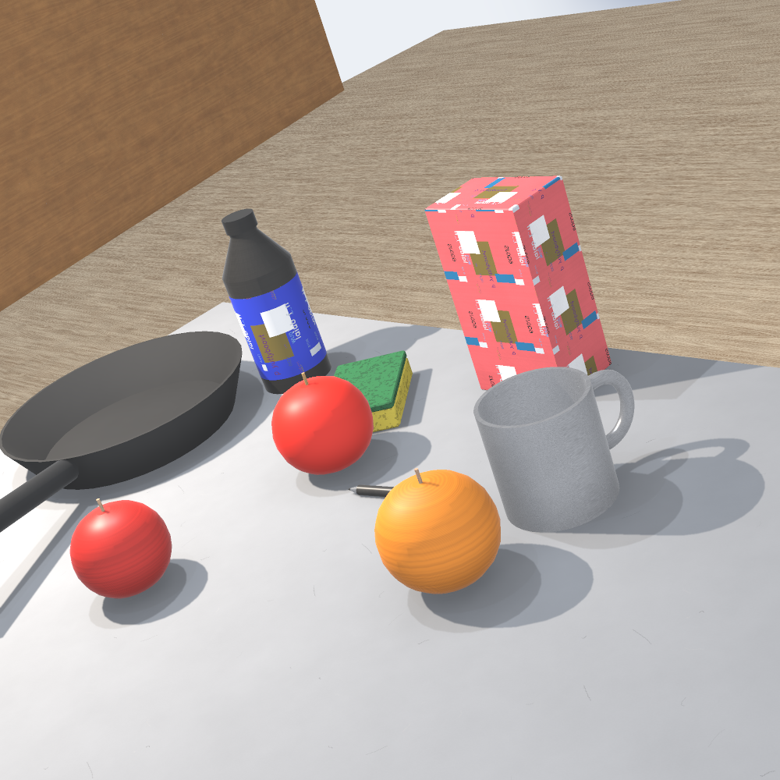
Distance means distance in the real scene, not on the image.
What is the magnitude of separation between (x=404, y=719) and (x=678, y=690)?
155 millimetres

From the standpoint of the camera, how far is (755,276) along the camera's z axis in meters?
3.092

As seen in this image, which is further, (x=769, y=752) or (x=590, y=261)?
(x=590, y=261)

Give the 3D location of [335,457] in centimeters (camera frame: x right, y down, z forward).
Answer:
(-4.2, 5.2, 100.2)

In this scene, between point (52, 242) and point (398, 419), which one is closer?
point (398, 419)

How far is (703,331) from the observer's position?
9.571 ft

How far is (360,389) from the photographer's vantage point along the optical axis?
1101mm

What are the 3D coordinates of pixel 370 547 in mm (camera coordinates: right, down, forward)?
(-13, 111, 917)

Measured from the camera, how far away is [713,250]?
330.6 cm

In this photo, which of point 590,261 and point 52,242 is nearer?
point 590,261

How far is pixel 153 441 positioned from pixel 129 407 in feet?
0.584

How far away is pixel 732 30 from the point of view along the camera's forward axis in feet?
17.077

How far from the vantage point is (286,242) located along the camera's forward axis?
14.817ft

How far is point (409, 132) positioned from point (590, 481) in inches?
183.12

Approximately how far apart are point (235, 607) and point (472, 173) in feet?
12.453

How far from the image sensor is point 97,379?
131.3cm

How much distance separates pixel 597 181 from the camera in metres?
4.069
